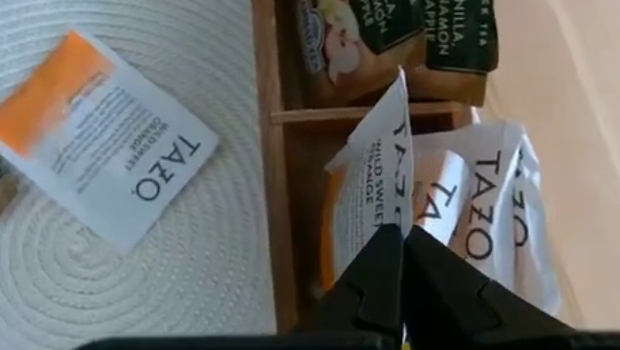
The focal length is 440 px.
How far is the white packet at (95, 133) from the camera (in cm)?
18.9
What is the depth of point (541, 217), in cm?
13.6
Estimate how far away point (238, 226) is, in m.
0.197
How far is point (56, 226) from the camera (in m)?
0.185
